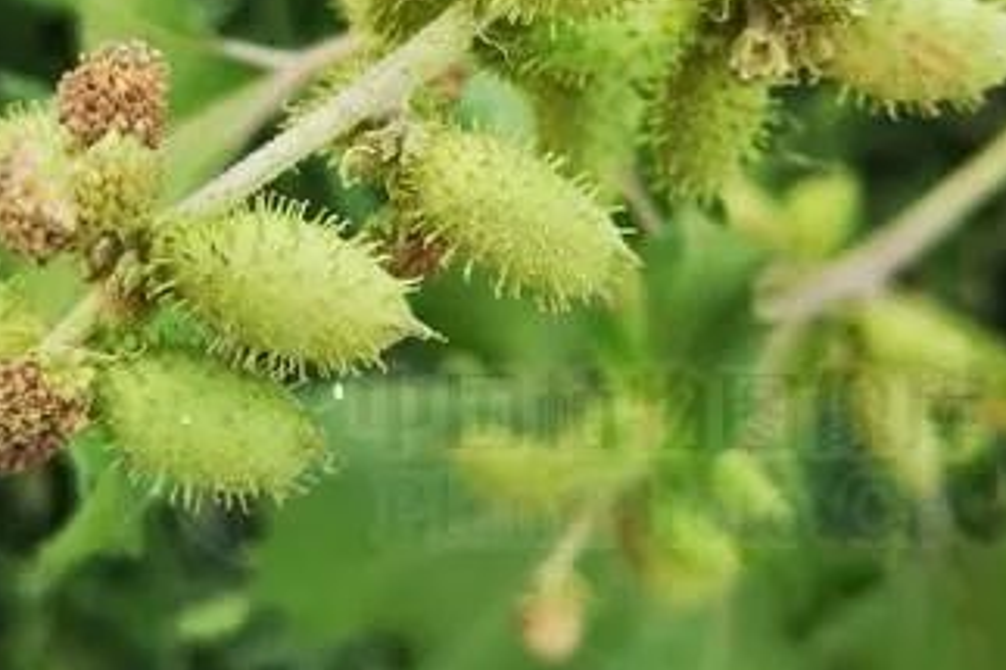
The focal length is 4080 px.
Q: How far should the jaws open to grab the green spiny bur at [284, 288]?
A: approx. 0.9 centimeters
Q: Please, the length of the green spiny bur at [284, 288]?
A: approx. 1.6 centimeters
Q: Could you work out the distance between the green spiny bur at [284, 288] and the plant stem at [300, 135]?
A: approx. 0.9 centimeters
